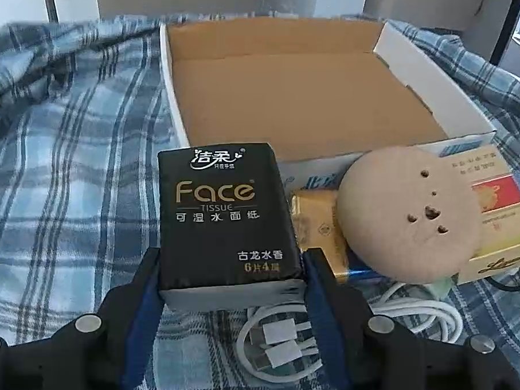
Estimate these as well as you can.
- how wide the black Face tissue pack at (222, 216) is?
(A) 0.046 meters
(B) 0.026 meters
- A
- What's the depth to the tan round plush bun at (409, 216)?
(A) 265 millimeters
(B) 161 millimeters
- B
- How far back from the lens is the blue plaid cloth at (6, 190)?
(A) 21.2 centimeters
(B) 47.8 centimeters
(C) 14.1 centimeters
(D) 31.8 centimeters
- A
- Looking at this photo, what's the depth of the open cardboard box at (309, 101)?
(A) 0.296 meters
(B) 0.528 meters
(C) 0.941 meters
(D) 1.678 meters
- A
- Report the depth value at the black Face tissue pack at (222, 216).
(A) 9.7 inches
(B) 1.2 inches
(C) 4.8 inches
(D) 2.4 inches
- C
